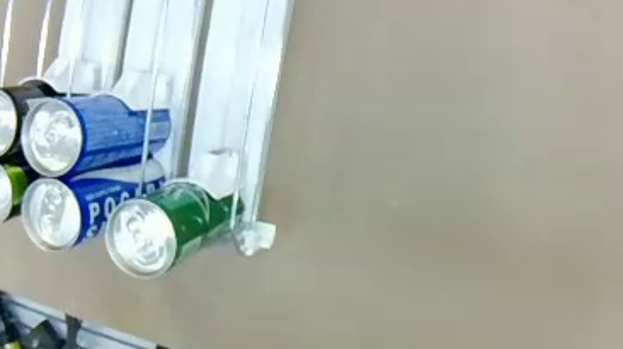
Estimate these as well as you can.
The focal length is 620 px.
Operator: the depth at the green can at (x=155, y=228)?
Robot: roughly 37.4 cm
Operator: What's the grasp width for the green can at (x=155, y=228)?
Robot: roughly 4.4 cm
